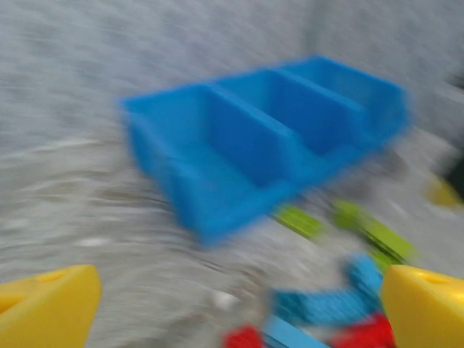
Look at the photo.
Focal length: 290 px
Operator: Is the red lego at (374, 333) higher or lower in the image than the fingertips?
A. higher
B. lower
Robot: B
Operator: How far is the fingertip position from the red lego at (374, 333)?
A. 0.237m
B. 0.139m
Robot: A
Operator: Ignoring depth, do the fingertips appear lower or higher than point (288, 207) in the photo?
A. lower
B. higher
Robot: A
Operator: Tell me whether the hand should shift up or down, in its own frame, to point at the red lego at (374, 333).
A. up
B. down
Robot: B
